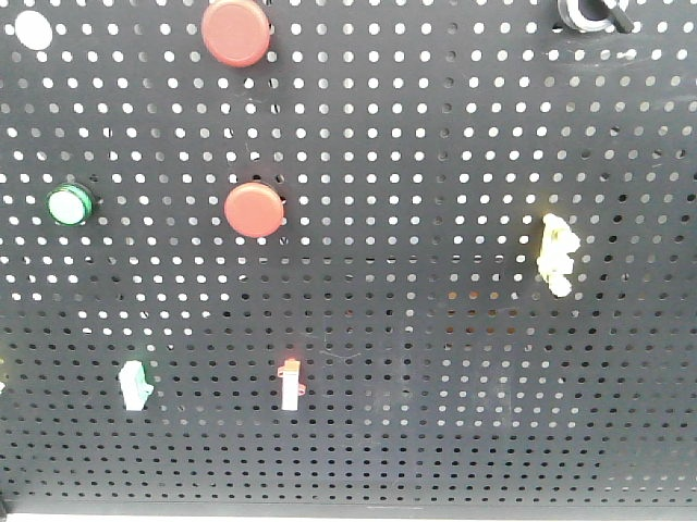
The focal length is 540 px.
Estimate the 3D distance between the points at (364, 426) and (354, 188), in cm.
21.8
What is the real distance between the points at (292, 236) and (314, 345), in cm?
9.7
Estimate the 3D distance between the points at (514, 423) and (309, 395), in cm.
17.9
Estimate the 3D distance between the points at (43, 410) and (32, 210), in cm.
19.4
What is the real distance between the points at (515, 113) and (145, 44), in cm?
23.8
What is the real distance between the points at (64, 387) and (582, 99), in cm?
45.5
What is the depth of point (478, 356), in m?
0.432
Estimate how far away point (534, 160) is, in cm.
36.3
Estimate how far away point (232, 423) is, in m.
0.468
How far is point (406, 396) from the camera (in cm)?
45.3
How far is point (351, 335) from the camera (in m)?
0.427
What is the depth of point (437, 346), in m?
0.429
